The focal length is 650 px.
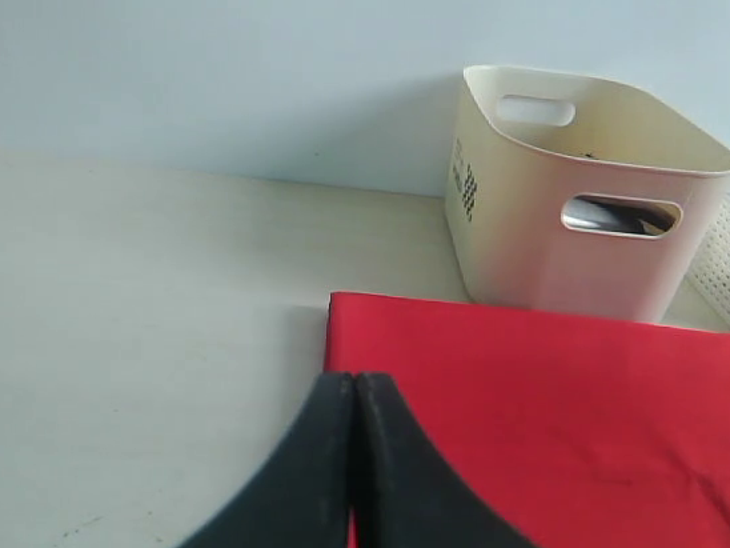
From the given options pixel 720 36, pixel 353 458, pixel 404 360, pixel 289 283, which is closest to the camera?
pixel 353 458

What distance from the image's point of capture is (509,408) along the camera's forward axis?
0.397 meters

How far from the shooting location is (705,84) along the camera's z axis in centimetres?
62.7

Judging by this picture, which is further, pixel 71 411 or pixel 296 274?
pixel 296 274

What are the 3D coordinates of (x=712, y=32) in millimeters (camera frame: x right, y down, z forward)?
(316, -220, 600)

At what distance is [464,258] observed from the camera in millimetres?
545

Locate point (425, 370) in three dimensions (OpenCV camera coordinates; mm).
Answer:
(38, 60, 412)

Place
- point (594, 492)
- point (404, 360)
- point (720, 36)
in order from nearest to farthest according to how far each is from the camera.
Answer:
point (594, 492)
point (404, 360)
point (720, 36)

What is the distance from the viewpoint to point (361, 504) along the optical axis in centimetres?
9.8

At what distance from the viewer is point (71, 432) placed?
1.196 feet

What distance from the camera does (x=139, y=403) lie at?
38.9 centimetres

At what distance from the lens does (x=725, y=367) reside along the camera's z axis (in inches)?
18.07

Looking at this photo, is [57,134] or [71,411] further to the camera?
[57,134]

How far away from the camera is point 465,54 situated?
0.610 m

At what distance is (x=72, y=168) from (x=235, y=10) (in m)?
0.227

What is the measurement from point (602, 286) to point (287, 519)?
1.476 feet

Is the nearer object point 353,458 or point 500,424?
point 353,458

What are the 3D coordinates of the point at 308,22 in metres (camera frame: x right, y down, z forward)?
(-0.052, -0.231, 0.593)

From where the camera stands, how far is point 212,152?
665 mm

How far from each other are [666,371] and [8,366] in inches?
16.51

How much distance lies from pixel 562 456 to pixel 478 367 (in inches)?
2.92

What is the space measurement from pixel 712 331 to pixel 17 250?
552 mm

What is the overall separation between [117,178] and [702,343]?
530mm
